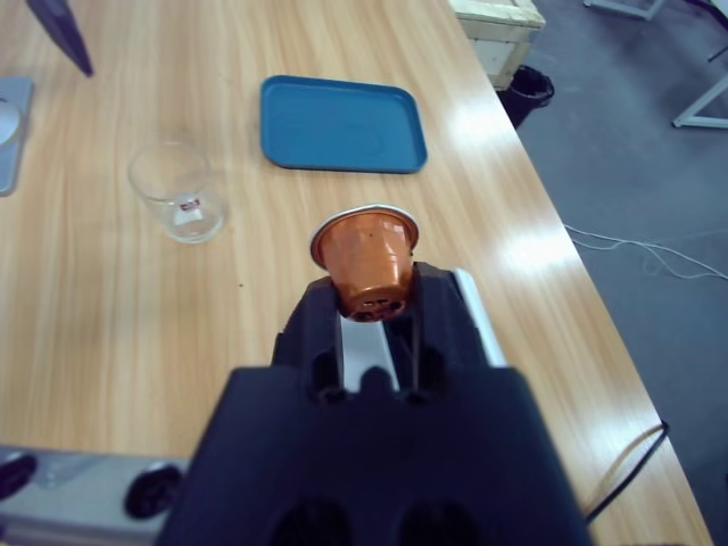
**Which one is farther, camera-wise: pixel (251, 290) or pixel (572, 184)?**
Pixel (572, 184), I'd say.

**I need to know: is pixel (122, 377) nearer the camera than pixel (547, 353) is?**
yes

**depth from camera for pixel (607, 355)
Use centimetres.**
About 45.1 cm.

**What's the distance to pixel (559, 255) from the camera position? Use centimetres.**
50.2 cm from the camera.

**How far away does pixel (569, 327) sit from the point where this was shot? Use centimetres.**
Approximately 45.6 cm.

